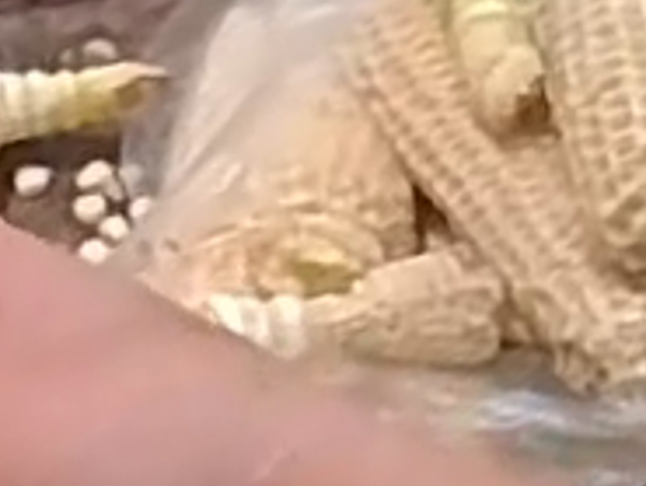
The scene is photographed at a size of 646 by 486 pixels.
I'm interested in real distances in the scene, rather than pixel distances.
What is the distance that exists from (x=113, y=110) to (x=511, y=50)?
181mm

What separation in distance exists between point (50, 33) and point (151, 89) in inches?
2.58

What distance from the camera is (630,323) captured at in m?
0.40

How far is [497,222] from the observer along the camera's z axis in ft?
1.37

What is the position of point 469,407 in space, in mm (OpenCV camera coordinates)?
(30, 34, 402)

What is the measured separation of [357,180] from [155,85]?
6.10 inches

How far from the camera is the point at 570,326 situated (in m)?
0.41

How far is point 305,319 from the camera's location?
0.42 m

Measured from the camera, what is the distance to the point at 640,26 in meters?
0.40

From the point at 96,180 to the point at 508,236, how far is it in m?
0.19

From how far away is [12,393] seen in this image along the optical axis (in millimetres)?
296

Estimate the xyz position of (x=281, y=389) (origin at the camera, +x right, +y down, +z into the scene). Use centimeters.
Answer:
(-0.7, 2.3, 30.6)

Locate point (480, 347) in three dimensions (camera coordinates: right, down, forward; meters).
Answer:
(0.033, 0.022, 0.417)

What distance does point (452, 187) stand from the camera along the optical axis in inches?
16.85

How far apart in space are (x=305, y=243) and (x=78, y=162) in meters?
0.16

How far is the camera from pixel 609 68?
15.50 inches

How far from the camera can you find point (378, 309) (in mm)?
416
